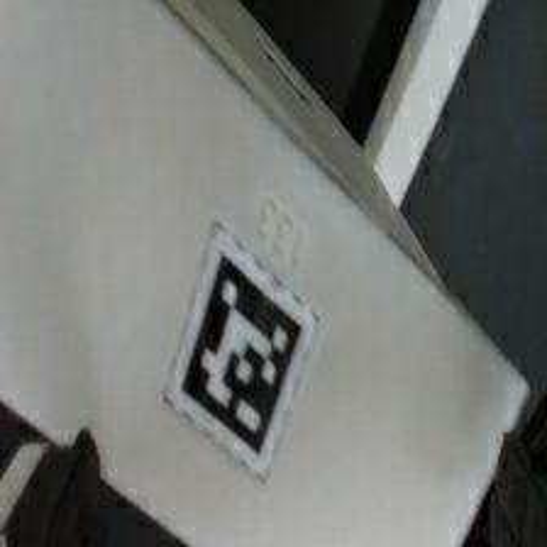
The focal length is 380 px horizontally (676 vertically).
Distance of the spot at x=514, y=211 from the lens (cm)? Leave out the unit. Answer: 25.5
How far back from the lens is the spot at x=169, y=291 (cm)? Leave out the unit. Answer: 7.9
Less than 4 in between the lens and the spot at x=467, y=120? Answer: no
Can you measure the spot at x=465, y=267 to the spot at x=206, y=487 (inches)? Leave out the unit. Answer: 8.9
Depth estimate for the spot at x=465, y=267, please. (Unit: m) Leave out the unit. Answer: 0.261
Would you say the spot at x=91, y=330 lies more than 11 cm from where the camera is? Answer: no
